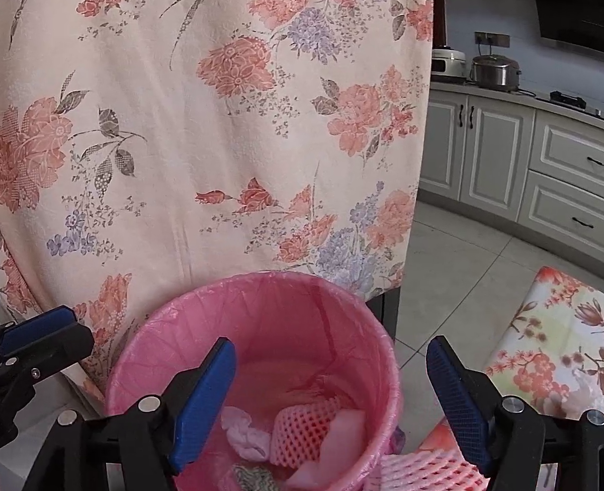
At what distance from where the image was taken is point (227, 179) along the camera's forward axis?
344mm

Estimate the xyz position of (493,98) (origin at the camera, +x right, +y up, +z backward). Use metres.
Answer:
(0.941, 0.769, -1.226)

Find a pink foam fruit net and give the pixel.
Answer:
[304,429]

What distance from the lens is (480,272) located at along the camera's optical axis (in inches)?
49.91

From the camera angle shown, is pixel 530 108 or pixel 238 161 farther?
pixel 530 108

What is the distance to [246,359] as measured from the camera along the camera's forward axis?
0.362m

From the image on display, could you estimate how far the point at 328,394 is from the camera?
34.2cm

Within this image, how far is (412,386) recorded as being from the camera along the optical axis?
86.0 centimetres

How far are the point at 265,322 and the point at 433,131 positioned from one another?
1.673 m

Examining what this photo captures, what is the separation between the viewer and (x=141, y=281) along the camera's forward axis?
0.318 metres

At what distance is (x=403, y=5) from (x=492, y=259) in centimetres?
130.7

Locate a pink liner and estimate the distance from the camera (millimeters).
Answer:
(369,334), 242 millimeters

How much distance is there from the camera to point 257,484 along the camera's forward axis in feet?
0.892

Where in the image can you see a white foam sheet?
(339, 439)

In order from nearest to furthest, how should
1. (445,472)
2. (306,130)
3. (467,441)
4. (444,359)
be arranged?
(467,441)
(444,359)
(445,472)
(306,130)

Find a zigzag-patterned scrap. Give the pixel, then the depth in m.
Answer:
[256,480], 0.278 m

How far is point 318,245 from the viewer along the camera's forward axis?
0.461 metres

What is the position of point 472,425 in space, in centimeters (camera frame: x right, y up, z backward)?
(4.7, -5.0, -6.6)

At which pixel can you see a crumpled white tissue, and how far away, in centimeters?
(243, 432), 32.5 centimeters

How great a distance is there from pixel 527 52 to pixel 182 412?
2.242 meters

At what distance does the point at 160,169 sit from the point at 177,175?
0.070ft

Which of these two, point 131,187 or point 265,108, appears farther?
point 265,108
